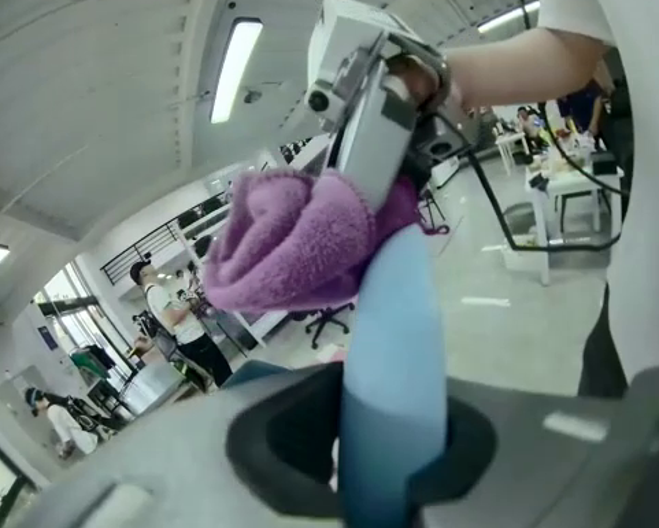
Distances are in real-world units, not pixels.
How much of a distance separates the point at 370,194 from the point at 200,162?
3.669 m

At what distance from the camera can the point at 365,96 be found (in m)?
0.094

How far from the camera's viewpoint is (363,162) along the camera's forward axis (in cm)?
9.3

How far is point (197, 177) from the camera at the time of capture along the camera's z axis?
9.452 feet

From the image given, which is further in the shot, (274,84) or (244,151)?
(244,151)

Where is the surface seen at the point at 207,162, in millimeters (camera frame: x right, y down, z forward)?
(-1940, -1582, 2851)

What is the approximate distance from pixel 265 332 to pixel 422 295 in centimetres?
289.0

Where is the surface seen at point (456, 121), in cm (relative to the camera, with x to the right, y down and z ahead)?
(9.8, -11.3, 12.6)

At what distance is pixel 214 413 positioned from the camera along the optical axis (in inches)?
1.88

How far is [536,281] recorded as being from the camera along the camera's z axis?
39.66 inches

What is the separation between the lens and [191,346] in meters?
1.739

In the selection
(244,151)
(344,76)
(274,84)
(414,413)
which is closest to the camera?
(414,413)

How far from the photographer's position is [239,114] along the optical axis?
2.207 m

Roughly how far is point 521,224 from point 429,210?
186.8cm

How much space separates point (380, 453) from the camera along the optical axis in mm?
57

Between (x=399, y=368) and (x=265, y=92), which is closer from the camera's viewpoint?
(x=399, y=368)

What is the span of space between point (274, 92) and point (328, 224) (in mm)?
3058
